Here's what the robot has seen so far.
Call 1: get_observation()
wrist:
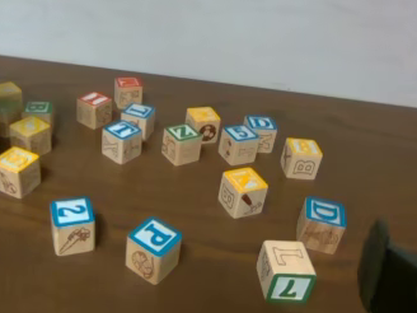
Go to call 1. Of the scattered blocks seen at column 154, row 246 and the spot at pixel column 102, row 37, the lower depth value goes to the scattered blocks seen at column 154, row 246.
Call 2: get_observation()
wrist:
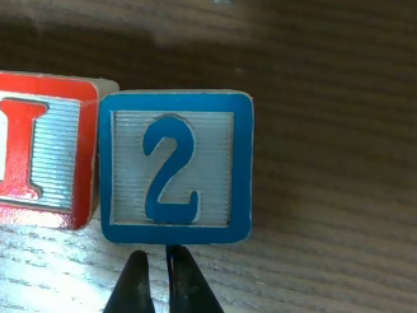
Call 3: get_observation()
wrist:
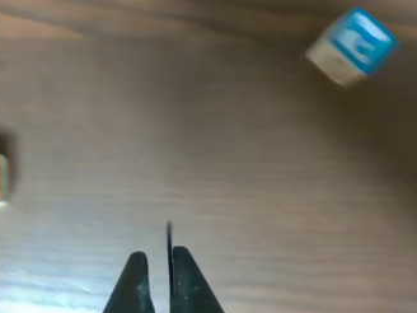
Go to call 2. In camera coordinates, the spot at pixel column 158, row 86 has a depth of 0.107 metres.
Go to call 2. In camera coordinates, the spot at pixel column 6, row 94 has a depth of 0.075 metres.
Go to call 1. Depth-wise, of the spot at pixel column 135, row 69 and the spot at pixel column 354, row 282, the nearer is the spot at pixel column 354, row 282.
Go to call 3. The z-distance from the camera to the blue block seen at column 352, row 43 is 0.247 metres.
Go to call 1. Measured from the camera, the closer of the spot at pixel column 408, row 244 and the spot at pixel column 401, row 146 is the spot at pixel column 408, row 244.
